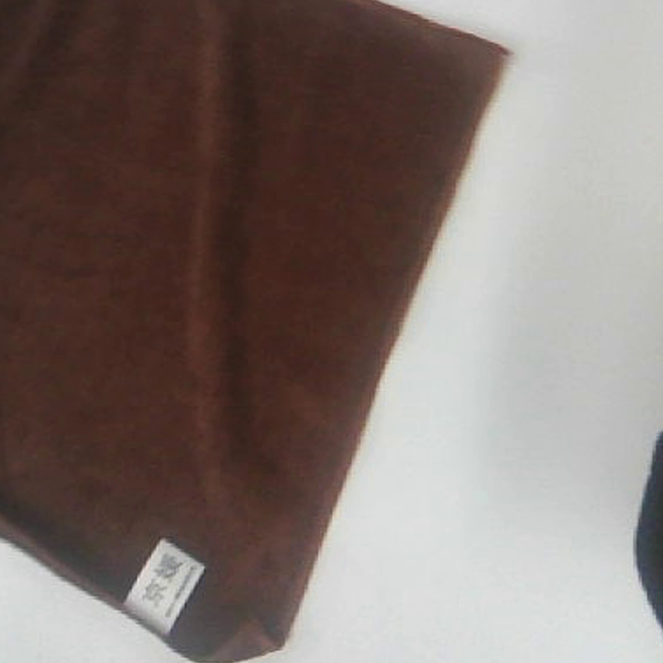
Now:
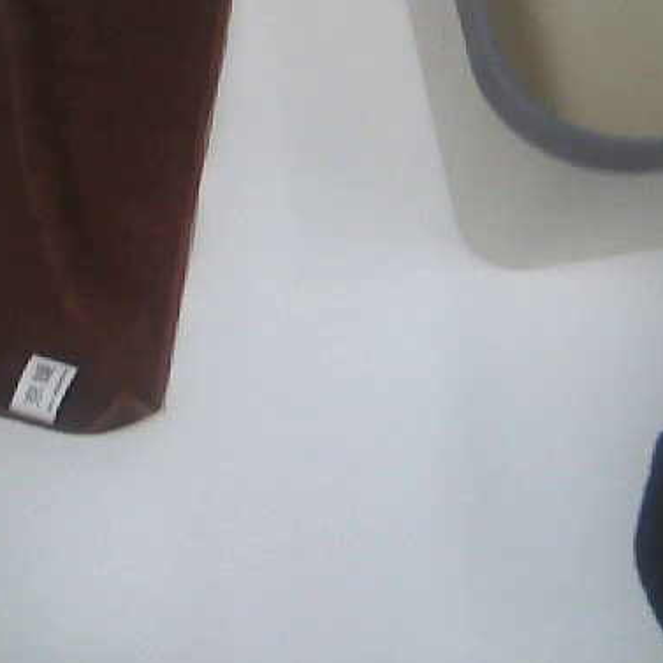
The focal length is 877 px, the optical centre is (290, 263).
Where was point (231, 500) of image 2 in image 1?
out of view
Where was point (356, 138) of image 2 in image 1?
[597, 377]
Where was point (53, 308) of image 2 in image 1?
[194, 488]
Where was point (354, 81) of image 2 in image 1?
[612, 302]
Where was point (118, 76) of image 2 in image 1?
[325, 224]
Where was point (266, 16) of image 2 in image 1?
[520, 186]
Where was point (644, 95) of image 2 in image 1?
out of view
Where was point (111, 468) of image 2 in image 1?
out of view
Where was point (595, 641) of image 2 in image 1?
out of view
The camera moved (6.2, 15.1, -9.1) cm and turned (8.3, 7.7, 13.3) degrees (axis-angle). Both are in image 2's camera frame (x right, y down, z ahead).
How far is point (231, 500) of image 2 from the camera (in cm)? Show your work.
Match in image 1: out of view, so can't triangulate
Estimated depth: about 44.1 cm
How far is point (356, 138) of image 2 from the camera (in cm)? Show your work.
Match in image 1: (597, 377)
Lens distortion: small
Without the rotation = (597, 377) rotated by (-8.3, -7.7, -13.3) degrees = (508, 441)
Shift in y = 441 - 138 = 303 px
Pixels from centre = 441 - 263 = 178 px
Depth = (focal length * move down - pixels from centre * move ahead) / shift = (877 * 15.1 - 178 * (-9.1)) / 303 = (13242.7 - (-1619.8)) / 303 = 14862.5 / 303 = 49.1 cm
